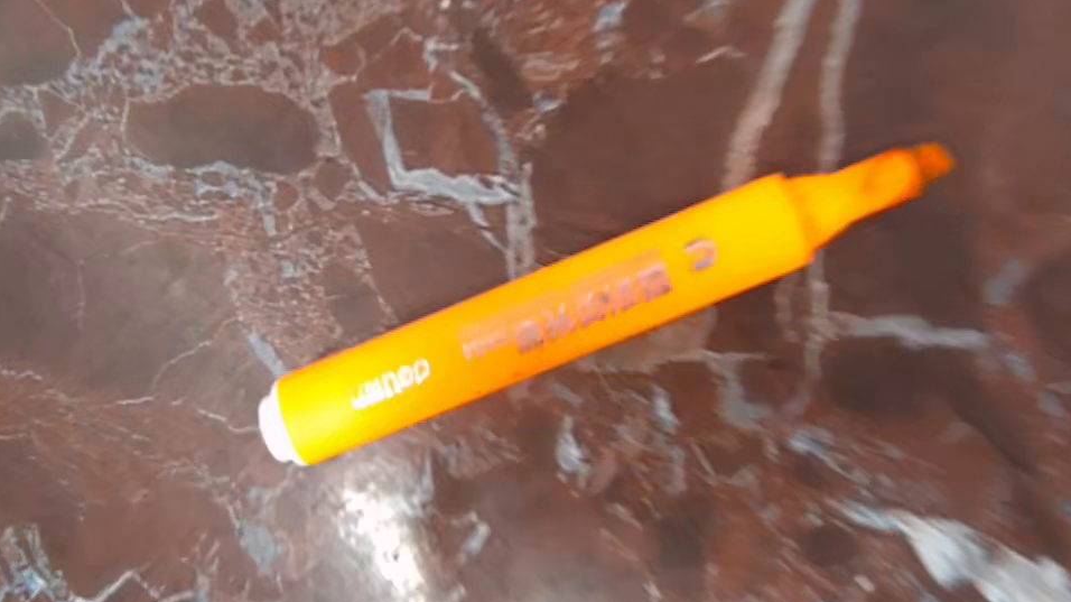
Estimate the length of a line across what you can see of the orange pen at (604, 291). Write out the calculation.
Physical span: about 1.5 cm
Edges: (587, 250), (623, 338)
Apparent span = sqrt((623 - 587)^2 + (338 - 250)^2) = 95 px
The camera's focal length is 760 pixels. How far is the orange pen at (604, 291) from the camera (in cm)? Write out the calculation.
Distance from the camera = focal length * physical span / apparent span = 760 * 1.5 / 95 = 12.0 cm
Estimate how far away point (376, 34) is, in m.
0.144
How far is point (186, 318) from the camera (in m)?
0.149
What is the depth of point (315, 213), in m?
0.146
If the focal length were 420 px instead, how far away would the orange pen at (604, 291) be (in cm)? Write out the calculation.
Distance from the camera = focal length * physical span / apparent span = 420 * 1.5 / 95 = 6.6 cm
